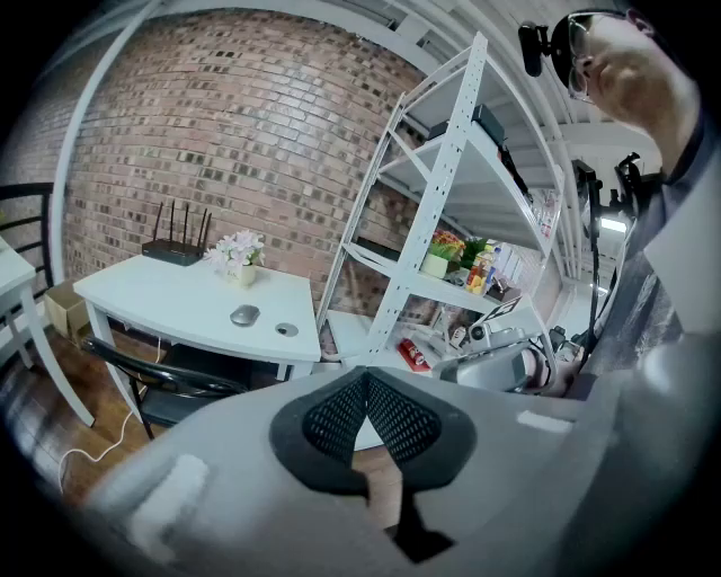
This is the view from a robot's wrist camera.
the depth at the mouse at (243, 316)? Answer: 16.6 inches
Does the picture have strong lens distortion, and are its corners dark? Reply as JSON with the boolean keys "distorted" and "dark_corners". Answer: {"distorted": true, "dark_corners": true}
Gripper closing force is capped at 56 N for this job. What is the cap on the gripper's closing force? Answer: 56 N
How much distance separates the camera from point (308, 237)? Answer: 34.5 inches
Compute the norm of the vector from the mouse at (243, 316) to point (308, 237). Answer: 22.5 inches
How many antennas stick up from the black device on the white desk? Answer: There are four antennas sticking up from it.
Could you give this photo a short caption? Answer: Fisheye view of a brick-walled workspace
